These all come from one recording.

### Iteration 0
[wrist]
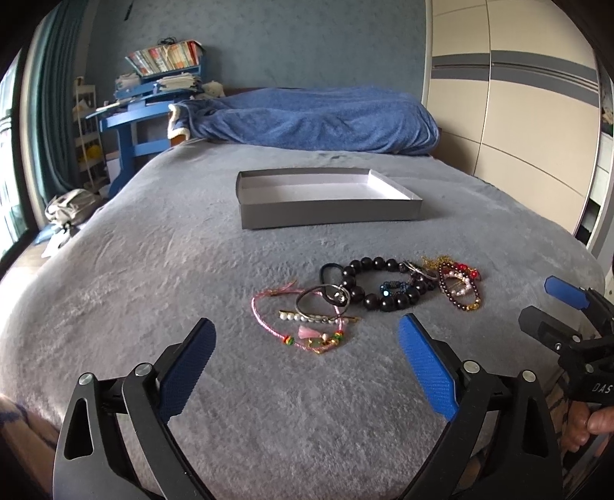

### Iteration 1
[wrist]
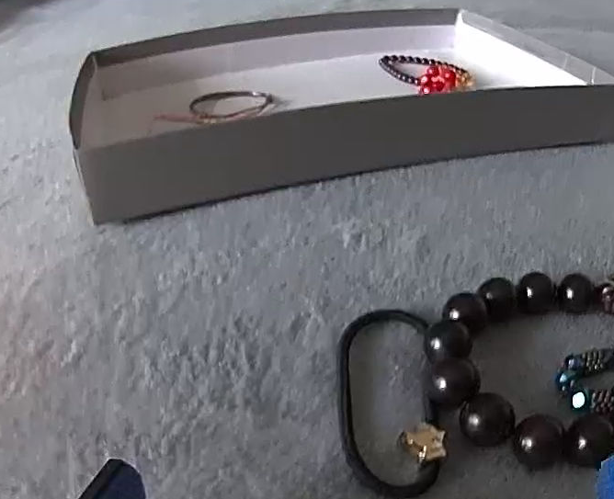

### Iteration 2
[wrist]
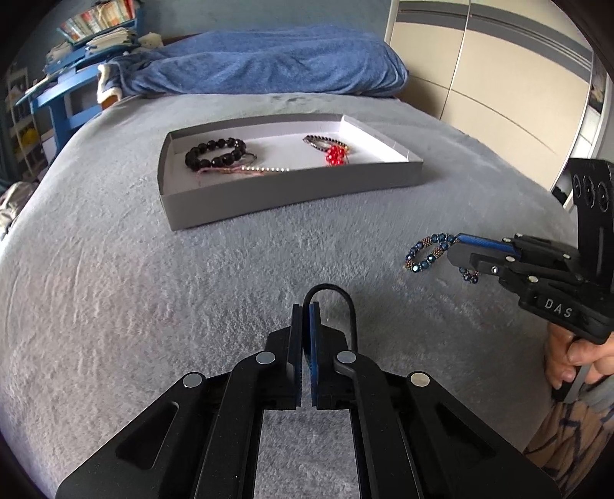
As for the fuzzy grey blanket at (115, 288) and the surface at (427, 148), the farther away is the surface at (427, 148).
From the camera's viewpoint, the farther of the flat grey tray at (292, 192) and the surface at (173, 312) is the flat grey tray at (292, 192).
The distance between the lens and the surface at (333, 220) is 20.6 centimeters.
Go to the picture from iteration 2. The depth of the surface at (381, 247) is 18.8 centimeters.
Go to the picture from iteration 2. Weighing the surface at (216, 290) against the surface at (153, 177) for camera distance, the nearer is the surface at (216, 290).
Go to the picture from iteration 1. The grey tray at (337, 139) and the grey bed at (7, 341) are 15.6 centimeters apart.
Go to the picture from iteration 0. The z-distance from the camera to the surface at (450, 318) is 18.6 centimeters.
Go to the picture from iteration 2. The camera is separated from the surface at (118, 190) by 21.0 centimeters.
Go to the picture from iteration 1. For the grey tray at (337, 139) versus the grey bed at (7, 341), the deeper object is the grey tray.
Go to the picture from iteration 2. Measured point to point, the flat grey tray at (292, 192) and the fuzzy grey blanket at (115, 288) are 16.6 centimeters apart.
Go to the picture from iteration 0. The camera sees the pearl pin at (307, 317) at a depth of 18.6 centimeters.
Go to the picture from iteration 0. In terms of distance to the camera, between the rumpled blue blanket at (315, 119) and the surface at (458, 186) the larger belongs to the rumpled blue blanket at (315, 119).
